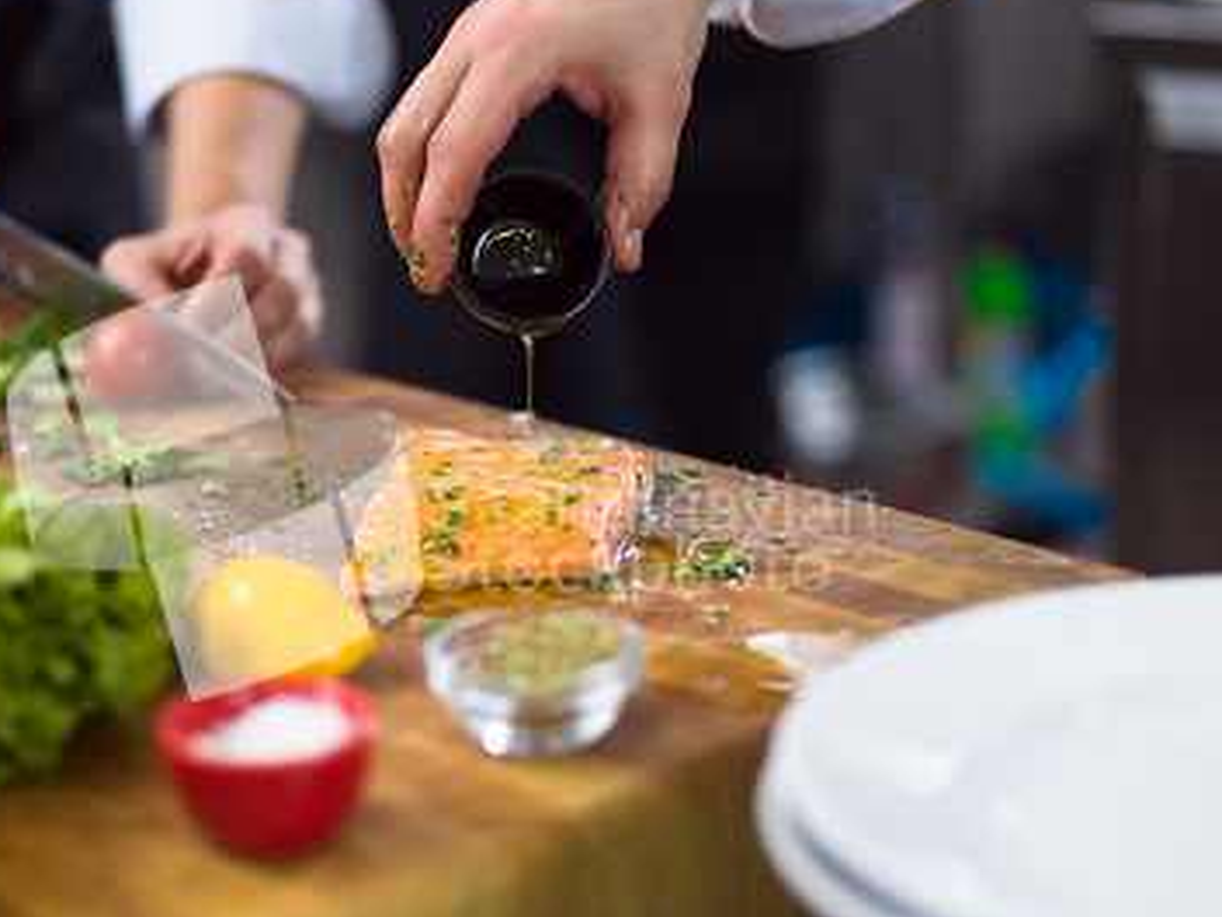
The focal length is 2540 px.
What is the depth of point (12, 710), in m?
0.76
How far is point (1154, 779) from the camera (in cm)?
70.7
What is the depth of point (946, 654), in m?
0.73
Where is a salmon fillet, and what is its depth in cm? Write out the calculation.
Pixel: (501, 512)
Endpoints: (359, 533), (650, 484)
Size in the image = sqrt((650 - 359)^2 + (533 - 484)^2) = 295 px
True size ≈ 11.0 cm
Depth = focal length * true size / size in the image = 2540 * 11.0 / 295 = 94.7 cm
